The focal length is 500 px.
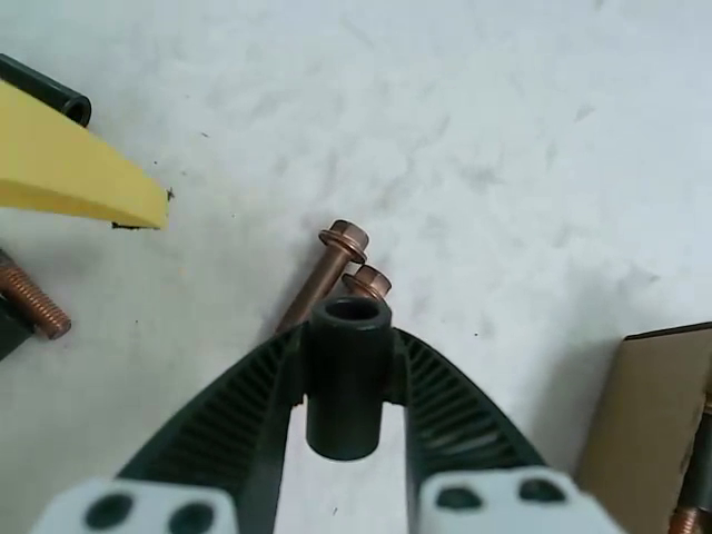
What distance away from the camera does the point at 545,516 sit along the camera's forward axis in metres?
0.070

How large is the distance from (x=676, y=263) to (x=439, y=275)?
0.363 feet

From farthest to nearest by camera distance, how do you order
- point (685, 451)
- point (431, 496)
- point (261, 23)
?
point (261, 23)
point (685, 451)
point (431, 496)

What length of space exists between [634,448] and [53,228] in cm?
22.5

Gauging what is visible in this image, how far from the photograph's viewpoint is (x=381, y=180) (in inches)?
8.28

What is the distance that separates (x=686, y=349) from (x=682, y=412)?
0.079 ft

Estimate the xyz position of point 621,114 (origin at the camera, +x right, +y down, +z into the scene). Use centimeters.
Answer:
(12.2, -7.3, 24.0)

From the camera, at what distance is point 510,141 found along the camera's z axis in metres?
0.225

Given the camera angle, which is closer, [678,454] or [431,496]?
[431,496]

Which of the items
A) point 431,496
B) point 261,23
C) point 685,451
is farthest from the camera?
point 261,23

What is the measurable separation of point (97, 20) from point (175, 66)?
0.038 m

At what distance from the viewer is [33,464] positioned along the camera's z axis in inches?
6.53

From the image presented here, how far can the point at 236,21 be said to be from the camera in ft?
0.714

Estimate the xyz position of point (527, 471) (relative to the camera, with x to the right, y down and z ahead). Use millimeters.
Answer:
(26, 32, 80)

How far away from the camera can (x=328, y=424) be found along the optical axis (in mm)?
129

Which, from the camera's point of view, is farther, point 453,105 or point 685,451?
point 453,105

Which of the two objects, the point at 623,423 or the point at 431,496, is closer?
the point at 431,496

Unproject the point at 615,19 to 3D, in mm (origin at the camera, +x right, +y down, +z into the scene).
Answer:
(127, -125, 254)

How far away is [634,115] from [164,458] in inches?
9.81

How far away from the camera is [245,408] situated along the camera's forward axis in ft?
0.327

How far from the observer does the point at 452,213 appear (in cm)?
21.2

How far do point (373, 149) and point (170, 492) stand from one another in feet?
0.541

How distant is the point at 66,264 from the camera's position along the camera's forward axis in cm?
18.3
